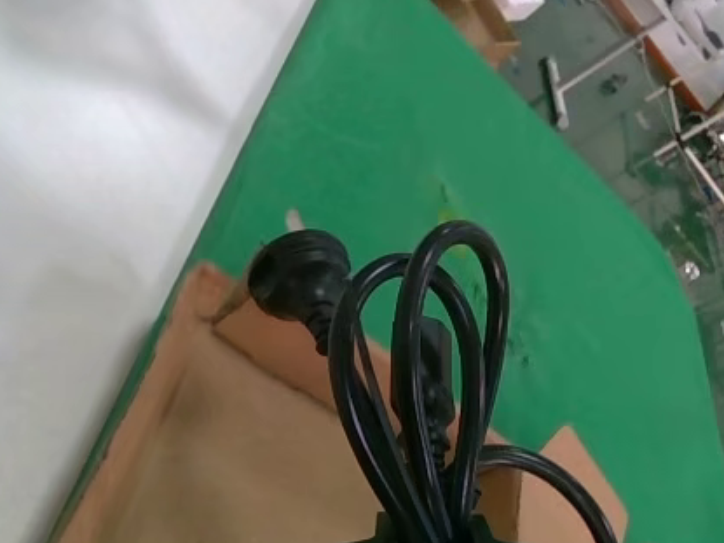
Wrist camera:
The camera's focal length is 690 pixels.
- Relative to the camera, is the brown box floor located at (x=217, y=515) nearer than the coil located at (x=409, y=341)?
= no
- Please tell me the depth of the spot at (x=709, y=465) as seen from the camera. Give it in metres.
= 0.653
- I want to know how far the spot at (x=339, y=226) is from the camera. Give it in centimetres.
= 43.8
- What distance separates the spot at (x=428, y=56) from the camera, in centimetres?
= 63.6
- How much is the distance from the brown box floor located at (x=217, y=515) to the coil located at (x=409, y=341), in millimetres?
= 180
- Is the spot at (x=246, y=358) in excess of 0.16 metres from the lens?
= yes
